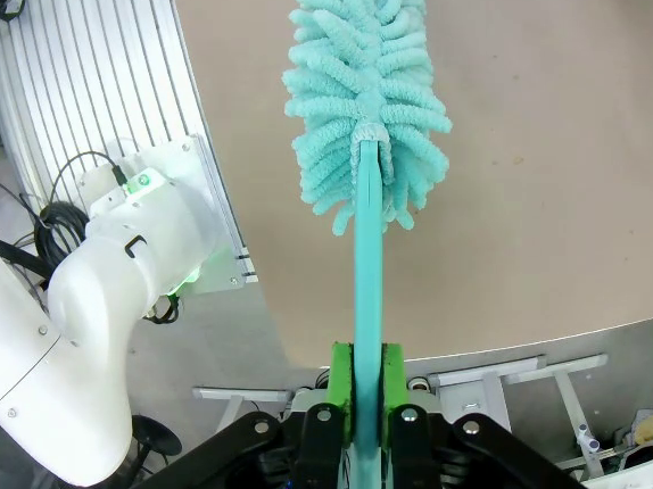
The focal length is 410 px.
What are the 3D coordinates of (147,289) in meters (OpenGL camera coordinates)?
(-0.211, -0.052, -0.449)

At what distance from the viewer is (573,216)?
1.211ft

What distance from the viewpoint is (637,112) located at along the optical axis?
30.5cm

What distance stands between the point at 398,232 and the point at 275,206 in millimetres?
128

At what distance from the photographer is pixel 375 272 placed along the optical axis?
137 millimetres

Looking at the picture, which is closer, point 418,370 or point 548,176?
point 548,176

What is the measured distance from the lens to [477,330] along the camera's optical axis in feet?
1.48

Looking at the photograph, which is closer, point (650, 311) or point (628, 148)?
point (628, 148)

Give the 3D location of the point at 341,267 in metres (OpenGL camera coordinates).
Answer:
(0.016, -0.025, -0.438)

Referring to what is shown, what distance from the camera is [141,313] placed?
44.1cm

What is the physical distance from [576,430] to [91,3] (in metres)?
1.67

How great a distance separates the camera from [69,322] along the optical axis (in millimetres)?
352

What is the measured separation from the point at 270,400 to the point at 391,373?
1743mm

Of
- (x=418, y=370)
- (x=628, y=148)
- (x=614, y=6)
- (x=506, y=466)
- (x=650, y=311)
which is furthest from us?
(x=418, y=370)

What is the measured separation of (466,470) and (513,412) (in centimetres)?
175.3

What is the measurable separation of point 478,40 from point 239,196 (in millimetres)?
277

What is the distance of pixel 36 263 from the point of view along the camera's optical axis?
41.7cm

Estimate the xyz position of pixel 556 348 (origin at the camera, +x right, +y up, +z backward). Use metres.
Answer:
(0.897, -0.407, -1.392)

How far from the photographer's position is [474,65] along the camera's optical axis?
0.33 meters

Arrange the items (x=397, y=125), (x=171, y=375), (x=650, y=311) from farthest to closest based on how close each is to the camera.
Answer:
(x=171, y=375), (x=650, y=311), (x=397, y=125)

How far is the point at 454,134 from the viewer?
357 millimetres

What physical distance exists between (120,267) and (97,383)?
13.4 centimetres

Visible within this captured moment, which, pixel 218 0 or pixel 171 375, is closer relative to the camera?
pixel 218 0
